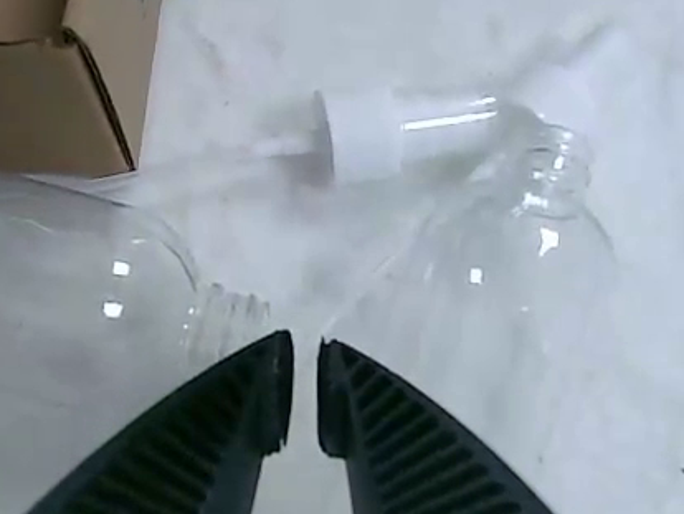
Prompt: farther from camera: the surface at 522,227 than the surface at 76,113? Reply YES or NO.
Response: YES

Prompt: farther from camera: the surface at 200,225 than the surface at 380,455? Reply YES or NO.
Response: YES

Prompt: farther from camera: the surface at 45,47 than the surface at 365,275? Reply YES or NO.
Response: NO

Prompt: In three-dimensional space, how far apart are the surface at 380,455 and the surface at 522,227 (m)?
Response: 0.099m or so.

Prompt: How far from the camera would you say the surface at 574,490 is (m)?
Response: I'd say 0.166m.

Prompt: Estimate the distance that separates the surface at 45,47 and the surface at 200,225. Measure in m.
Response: My estimate is 0.060m.

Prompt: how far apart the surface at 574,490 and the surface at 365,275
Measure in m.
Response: Just about 0.067m.

